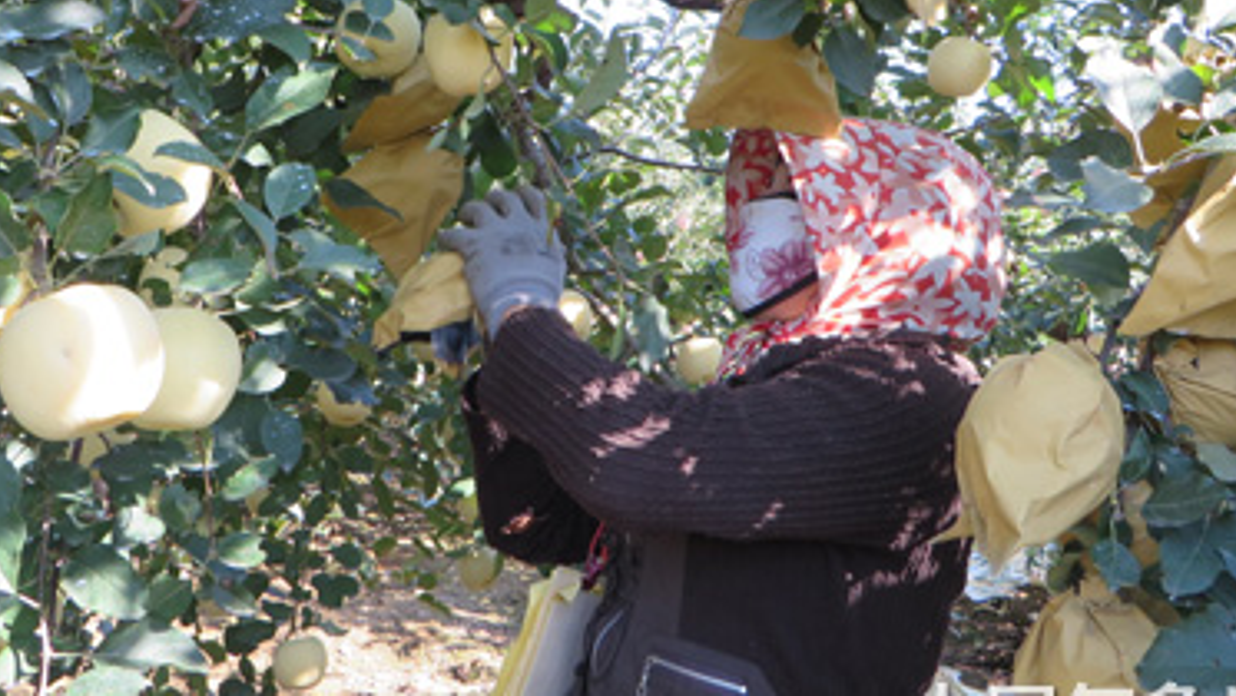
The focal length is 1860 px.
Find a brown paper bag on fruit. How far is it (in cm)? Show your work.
Pixel: (1035, 449)
Endpoints: (989, 561), (1081, 346)
Span in pixels = √((1081 − 989)² + (561 − 346)²) = 234 px
Real span ≈ 18.9 cm
Depth = focal length × real span ÷ span in pixels = 1860 × 18.9 ÷ 234 = 150.2 cm
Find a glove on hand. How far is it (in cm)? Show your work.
Pixel: (508, 253)
Endpoints: (498, 190), (521, 306)
Span in pixels = √((521 − 498)² + (306 − 190)²) = 118 px
Real span ≈ 12.1 cm
Depth = focal length × real span ÷ span in pixels = 1860 × 12.1 ÷ 118 = 190.7 cm
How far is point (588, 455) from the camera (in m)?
1.730
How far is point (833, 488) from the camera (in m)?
1.714
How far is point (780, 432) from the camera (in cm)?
170.8
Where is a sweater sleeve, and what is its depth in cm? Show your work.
Pixel: (740, 439)
Endpoints: (485, 409), (952, 459)
Span in pixels = √((952 − 485)² + (459 − 409)²) = 470 px
Real span ≈ 43.8 cm
Depth = focal length × real span ÷ span in pixels = 1860 × 43.8 ÷ 470 = 173.3 cm
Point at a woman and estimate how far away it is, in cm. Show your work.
Pixel: (763, 445)
Endpoints: (584, 691), (936, 140)
Span in pixels = √((936 − 584)² + (691 − 140)²) = 654 px
Real span ≈ 63.0 cm
Depth = focal length × real span ÷ span in pixels = 1860 × 63.0 ÷ 654 = 179.2 cm
